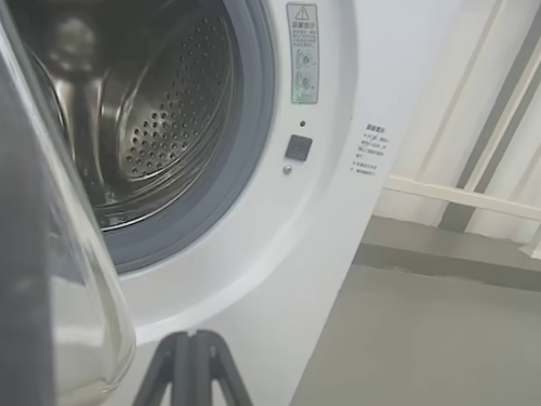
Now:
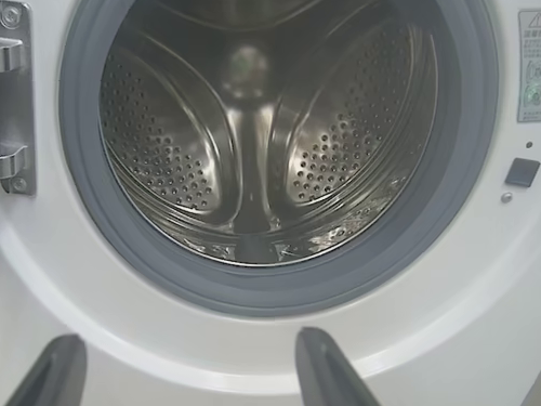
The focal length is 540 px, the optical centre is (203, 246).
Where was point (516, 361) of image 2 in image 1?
[303, 313]
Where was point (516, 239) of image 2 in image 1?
[297, 206]
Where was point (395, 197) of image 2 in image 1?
[193, 166]
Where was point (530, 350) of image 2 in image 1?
[314, 304]
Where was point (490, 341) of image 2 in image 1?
[280, 296]
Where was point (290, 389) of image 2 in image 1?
[106, 346]
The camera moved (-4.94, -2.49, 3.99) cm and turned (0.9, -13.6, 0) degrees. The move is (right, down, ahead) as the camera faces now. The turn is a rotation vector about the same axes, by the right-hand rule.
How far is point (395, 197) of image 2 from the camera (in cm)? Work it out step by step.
In image 1: (193, 166)
Lens distortion: small
Without the rotation = (193, 166) rotated by (-0.9, 13.6, 0) degrees = (323, 173)
Parallax in x = 323 - 395 = -72 px
Pixels from centre = 323 - 203 = 120 px
Depth = (focal length * move right - pixels from centre * move ahead) / parallax = (540 * (-4.94) - 120 * 3.99) / (-72) = (-2667.6 - 478.8) / (-72) = -3146.4 / (-72) = 43.7 cm
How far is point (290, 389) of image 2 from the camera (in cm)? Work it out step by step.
In image 1: (106, 346)
Lens distortion: small
Without the rotation = (106, 346) rotated by (-0.9, 13.6, 0) degrees = (235, 353)
Parallax in x = 235 - 290 = -55 px
Pixels from centre = 235 - 203 = 32 px
Depth = (focal length * move right - pixels from centre * move ahead) / parallax = (540 * (-4.94) - 32 * 3.99) / (-55) = (-2667.6 - 127.68) / (-55) = -2795.28 / (-55) = 50.8 cm
